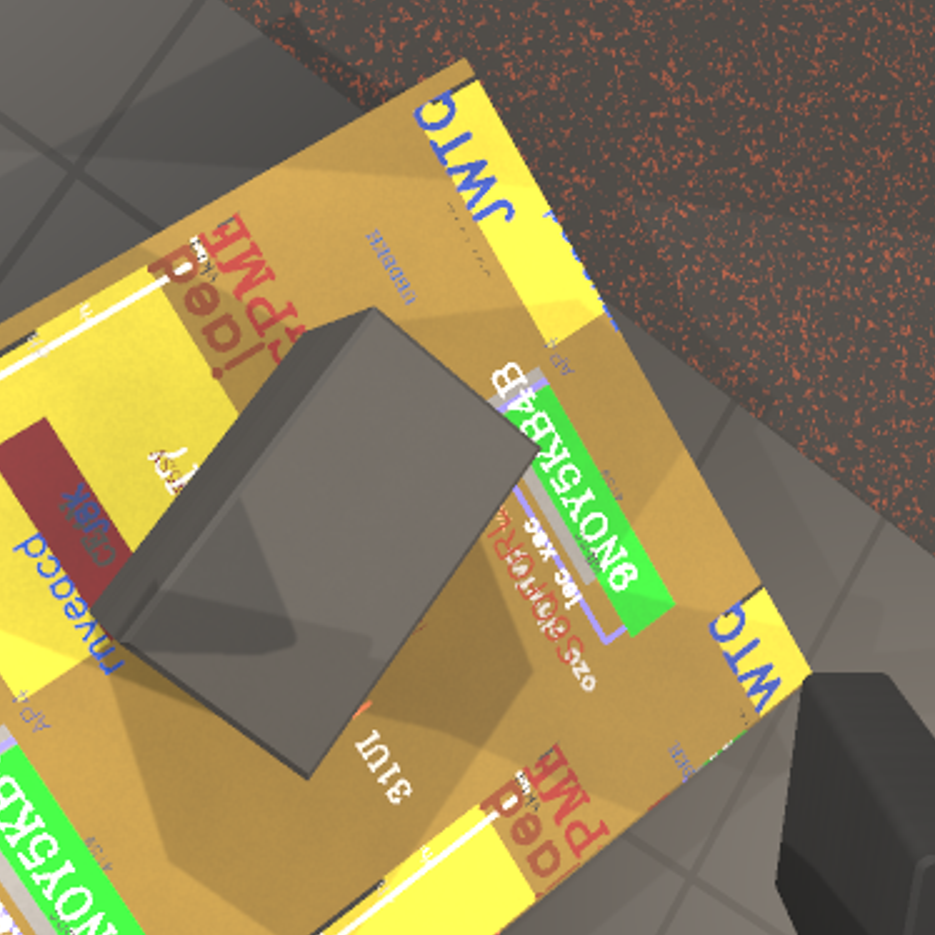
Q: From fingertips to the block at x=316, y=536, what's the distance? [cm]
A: 4 centimetres in a straight line.
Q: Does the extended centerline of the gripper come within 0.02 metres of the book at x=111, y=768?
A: No
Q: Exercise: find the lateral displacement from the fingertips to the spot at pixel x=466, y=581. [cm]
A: Roughly 2 centimetres right for the spot at pixel x=466, y=581.
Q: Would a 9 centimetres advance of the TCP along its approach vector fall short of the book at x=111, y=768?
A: No
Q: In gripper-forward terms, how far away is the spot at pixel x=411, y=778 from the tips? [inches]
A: The spot at pixel x=411, y=778: 3 inches.
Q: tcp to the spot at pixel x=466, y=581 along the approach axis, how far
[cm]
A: 8 centimetres along the approach axis.
